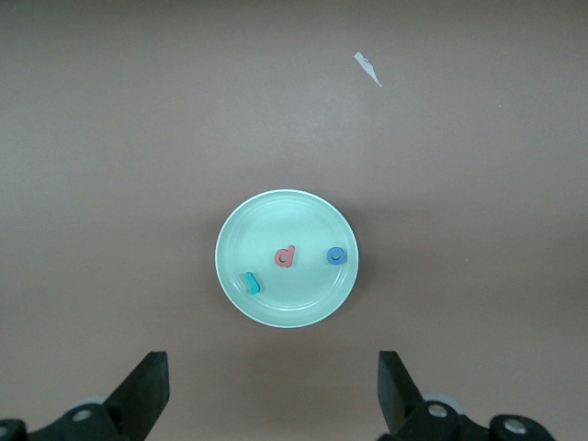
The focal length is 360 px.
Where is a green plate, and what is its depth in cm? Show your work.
Pixel: (292, 293)
Edges: (237, 208), (337, 308)
Size in the image = sqrt((337 - 237)^2 + (308 - 208)^2) = 141 px
True size: about 19.6 cm
Depth = focal length * true size / size in the image = 360 * 19.6 / 141 = 50.0 cm
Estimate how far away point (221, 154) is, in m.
0.496
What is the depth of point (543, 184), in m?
0.483
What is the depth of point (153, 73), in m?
0.483
